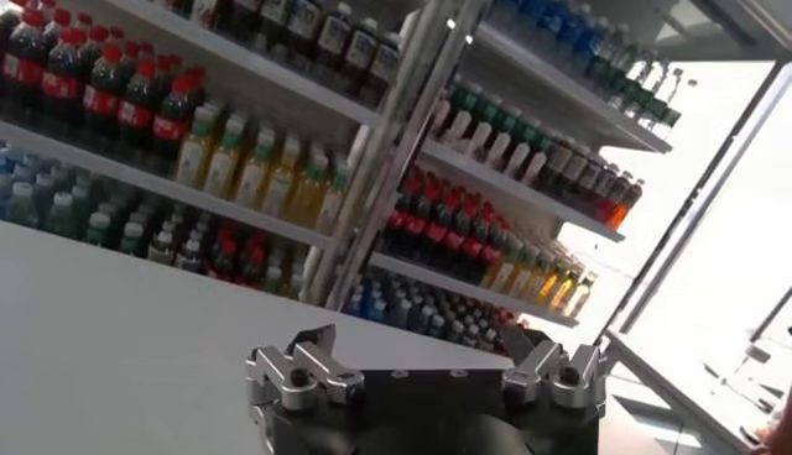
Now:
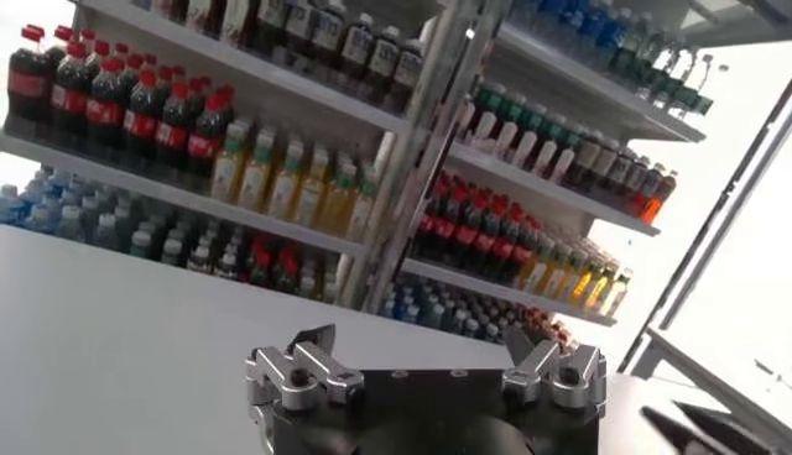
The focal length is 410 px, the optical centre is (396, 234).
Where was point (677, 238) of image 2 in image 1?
[640, 245]
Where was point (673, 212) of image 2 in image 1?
[638, 219]
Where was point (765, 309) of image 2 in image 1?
[718, 315]
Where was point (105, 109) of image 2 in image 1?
[63, 83]
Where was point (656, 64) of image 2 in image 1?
[629, 75]
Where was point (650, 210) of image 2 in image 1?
[616, 217]
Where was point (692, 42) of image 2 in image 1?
[664, 55]
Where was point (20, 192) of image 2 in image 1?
out of view
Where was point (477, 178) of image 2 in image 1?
[450, 176]
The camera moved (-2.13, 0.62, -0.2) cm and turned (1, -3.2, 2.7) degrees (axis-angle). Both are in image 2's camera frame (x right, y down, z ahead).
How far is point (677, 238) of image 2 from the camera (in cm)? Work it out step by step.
In image 1: (640, 245)
Lens distortion: small
Corrected for the turn = (640, 245) rotated by (-1, 3.2, -2.7) degrees = (673, 240)
Disparity in x = 673 - 677 = -4 px, too small to triangulate
Estimated depth ≈ 190.7 cm
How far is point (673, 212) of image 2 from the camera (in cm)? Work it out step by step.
In image 1: (638, 219)
Lens distortion: small
Corrected for the turn = (638, 219) rotated by (-1, 3.2, -2.7) degrees = (669, 213)
Disparity in x = 669 - 673 = -4 px, too small to triangulate
Estimated depth ≈ 189.2 cm
